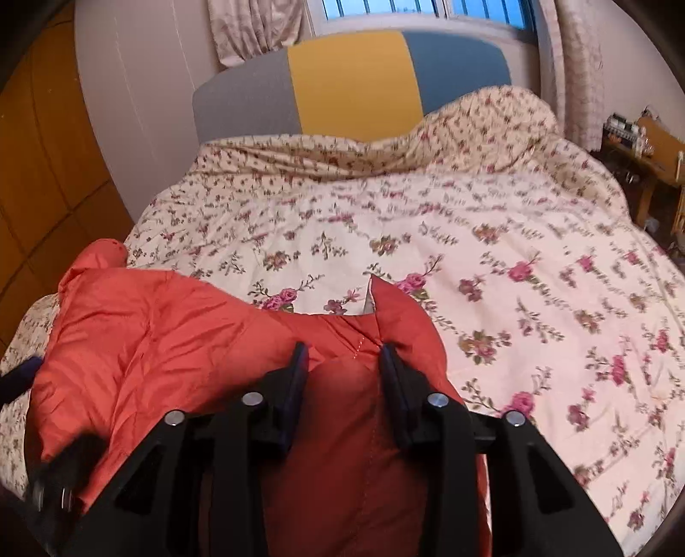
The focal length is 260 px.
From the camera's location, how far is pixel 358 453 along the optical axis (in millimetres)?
88

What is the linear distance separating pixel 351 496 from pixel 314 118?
0.853 meters

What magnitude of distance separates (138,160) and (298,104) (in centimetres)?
111.1

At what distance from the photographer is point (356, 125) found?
68.6 cm

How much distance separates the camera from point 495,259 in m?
0.198

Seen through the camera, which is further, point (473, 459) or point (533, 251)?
point (533, 251)

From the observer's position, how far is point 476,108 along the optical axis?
611 millimetres

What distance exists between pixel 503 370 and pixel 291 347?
12.6 centimetres

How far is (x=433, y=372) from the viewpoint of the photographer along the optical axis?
0.112 meters

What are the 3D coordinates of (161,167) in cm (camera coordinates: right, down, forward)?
(-100.3, -66.3, 109.0)

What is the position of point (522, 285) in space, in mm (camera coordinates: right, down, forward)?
(142, -1, 173)

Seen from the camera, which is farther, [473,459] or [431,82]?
[431,82]

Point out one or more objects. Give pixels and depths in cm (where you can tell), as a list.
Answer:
- jacket [171,325]: 12.2 cm
- wooden wardrobe [38,163]
- floral quilt [492,256]: 20.0 cm
- wooden side table [650,150]

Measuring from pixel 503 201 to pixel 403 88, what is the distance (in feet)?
1.761

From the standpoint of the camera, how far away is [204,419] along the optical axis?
0.227ft

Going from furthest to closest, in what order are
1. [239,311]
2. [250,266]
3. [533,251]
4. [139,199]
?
[139,199] → [250,266] → [533,251] → [239,311]

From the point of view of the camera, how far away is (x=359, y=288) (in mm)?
202

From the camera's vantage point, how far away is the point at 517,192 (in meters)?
0.379
